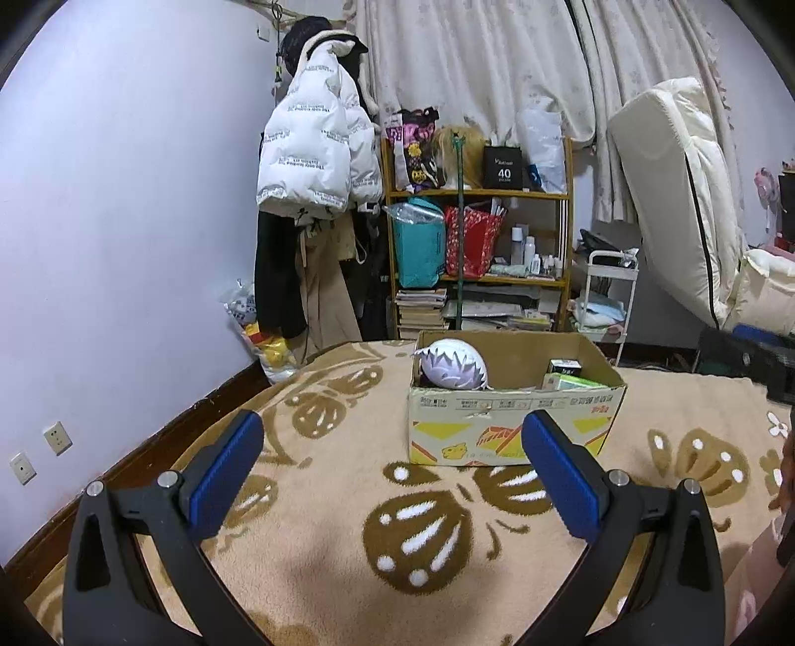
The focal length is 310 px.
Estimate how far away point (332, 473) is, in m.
0.327
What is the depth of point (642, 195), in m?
0.753
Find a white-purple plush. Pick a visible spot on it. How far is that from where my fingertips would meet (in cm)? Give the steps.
Where the fingertips would meet: at (392, 404), depth ≈ 13.1 cm
White-purple plush: at (452, 365), depth ≈ 26.7 cm
Forward = object depth - fingertip depth = 26.7 - 13.1 = 13.6 cm
Right of the fingertips ≈ 5.3 cm
Down from the fingertips ≈ 0.2 cm
Total distance = √(forward² + right² + down²) = √(13.6² + 5.3² + 0.2²) = 14.6 cm
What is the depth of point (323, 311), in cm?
119.1
